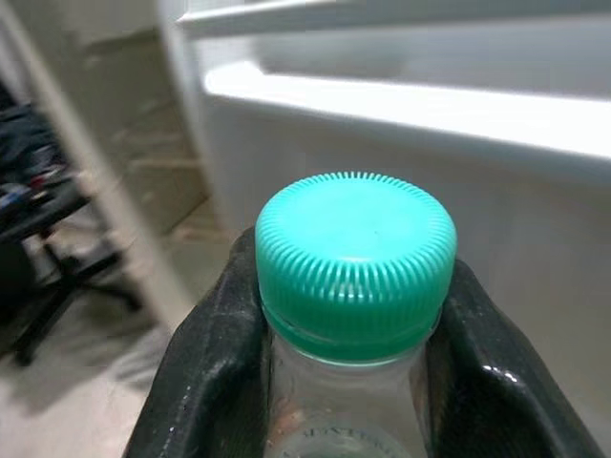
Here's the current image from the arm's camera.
How far away does the spot at pixel (x=94, y=185) sit from the point where this was shot?
1) 108.0 inches
2) 27.1 inches
3) 54.1 inches
=> 2) 27.1 inches
Would you say the teal cap at (x=356, y=258) sits under 1 inch away from the camera?
1) Yes
2) No
=> 2) No
How far back from the lens is the spot at pixel (x=231, y=260)?
1) 2.1 inches
2) 2.9 inches
3) 4.1 inches
4) 1.5 inches
=> 2) 2.9 inches
